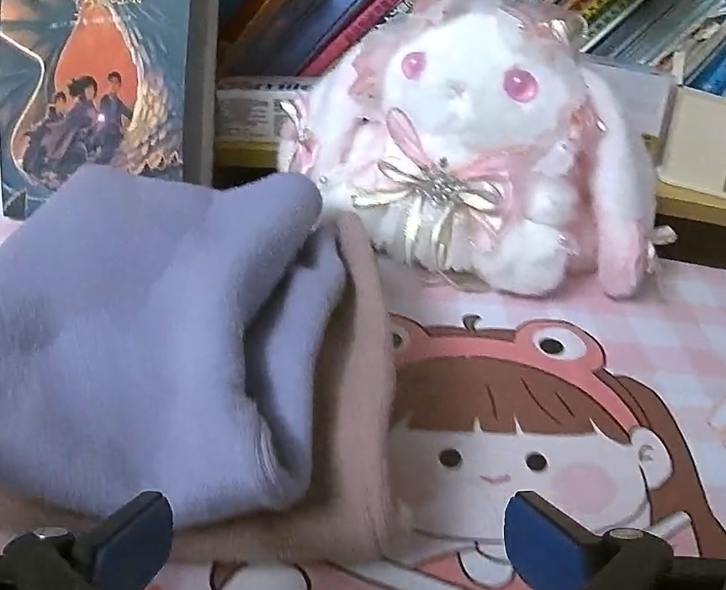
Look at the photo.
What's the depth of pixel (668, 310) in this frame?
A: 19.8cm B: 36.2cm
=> B
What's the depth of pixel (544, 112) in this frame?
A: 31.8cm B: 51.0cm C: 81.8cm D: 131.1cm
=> A
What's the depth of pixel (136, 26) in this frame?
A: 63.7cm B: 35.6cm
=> B
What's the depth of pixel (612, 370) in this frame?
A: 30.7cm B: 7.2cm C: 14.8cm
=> A
